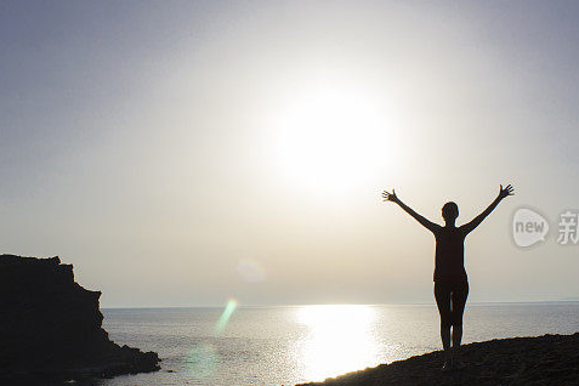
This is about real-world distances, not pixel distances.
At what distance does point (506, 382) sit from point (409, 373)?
2.51 meters

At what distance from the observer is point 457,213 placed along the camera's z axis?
1009 cm

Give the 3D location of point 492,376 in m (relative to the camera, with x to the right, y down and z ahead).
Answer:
(3.98, 3.64, 9.49)

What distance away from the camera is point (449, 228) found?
33.0 ft

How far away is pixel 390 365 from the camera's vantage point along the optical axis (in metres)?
12.2

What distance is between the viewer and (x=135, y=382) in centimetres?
7428

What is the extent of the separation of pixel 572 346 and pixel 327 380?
5.46m

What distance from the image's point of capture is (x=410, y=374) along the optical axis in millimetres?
10880

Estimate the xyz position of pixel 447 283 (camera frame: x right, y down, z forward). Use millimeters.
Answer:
(3205, 1867, 9956)

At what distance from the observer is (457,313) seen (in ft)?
32.8

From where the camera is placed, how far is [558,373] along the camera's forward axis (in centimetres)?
876

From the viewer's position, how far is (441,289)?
9.97 meters

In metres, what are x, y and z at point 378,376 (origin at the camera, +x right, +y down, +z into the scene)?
(2.06, 4.30, 11.26)

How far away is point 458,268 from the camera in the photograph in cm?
995
